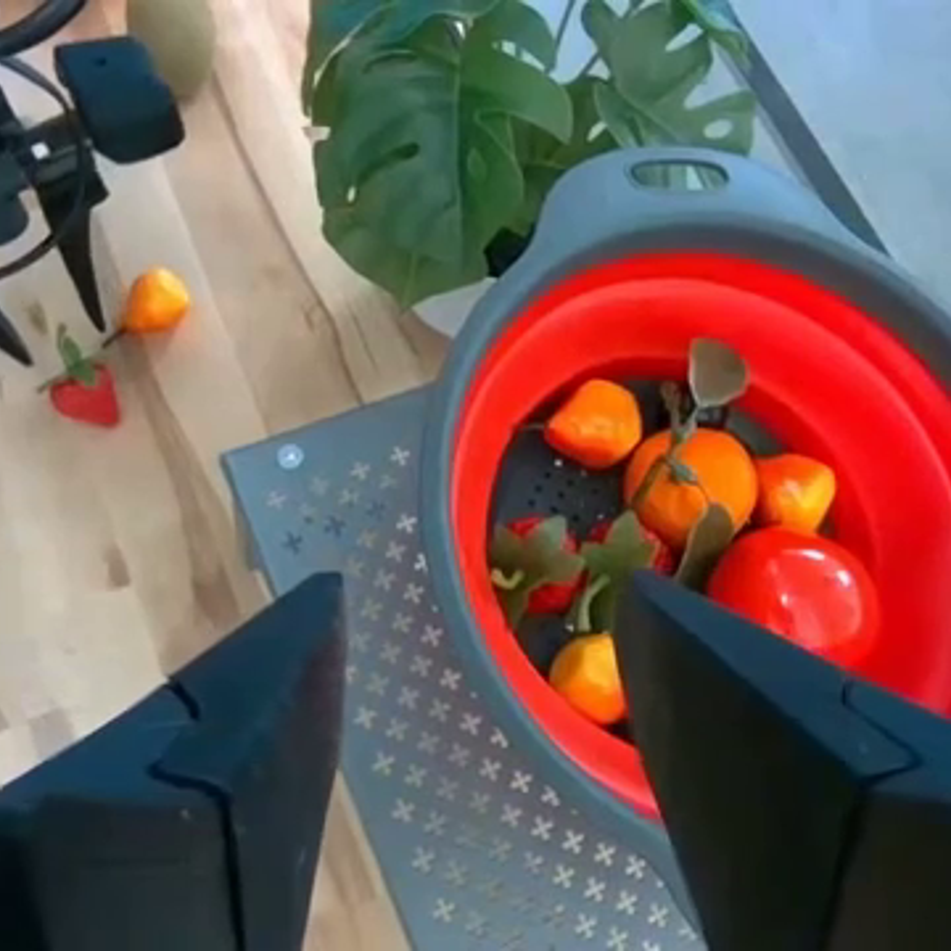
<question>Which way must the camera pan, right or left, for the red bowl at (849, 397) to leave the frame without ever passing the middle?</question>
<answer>left</answer>
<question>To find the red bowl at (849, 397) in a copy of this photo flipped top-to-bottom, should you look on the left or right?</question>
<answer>right</answer>
